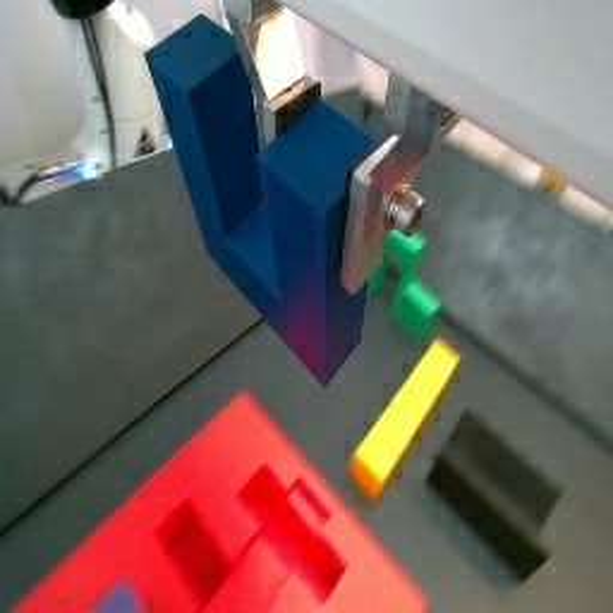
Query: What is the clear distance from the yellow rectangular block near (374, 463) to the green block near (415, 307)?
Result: 3.4cm
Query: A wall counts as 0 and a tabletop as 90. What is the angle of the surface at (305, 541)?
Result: 8°
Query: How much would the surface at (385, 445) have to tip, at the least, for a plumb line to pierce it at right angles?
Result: 1°
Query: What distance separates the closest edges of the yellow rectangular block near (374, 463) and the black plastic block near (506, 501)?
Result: 2.8cm
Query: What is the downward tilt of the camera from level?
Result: 41°
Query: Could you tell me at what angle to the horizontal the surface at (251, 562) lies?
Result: 1°
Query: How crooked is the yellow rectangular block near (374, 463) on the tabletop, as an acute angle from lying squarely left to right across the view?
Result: 49°
